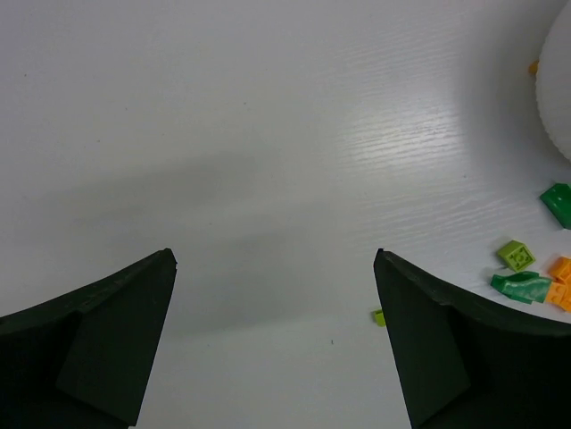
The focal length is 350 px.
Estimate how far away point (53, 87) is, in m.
0.258
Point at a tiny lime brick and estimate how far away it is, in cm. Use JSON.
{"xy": [516, 255], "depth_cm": 25.1}
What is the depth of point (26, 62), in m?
0.257
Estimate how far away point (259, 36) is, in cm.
24.7
